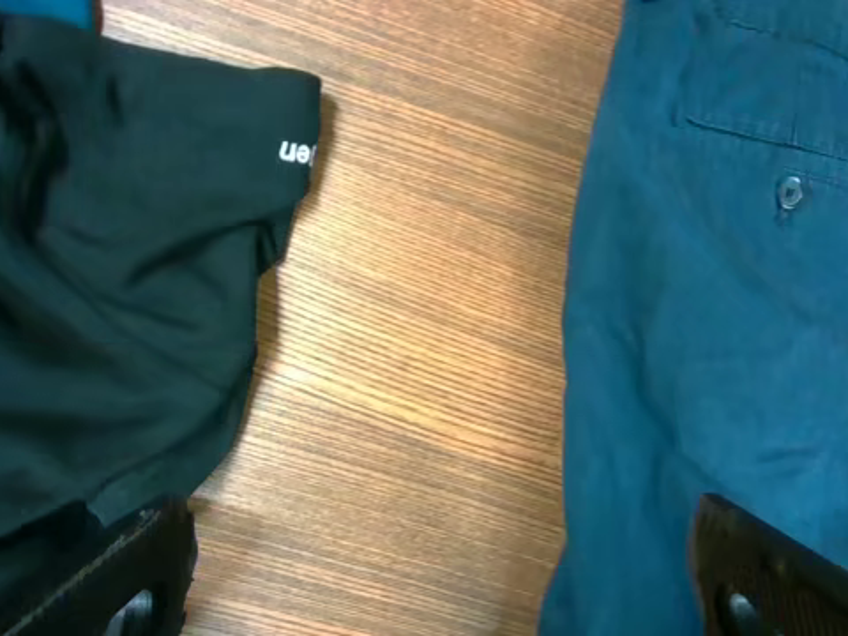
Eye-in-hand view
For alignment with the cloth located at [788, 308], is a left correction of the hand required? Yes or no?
No.
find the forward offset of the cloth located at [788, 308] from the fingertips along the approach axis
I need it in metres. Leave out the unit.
0.174
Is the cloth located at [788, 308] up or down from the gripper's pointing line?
down
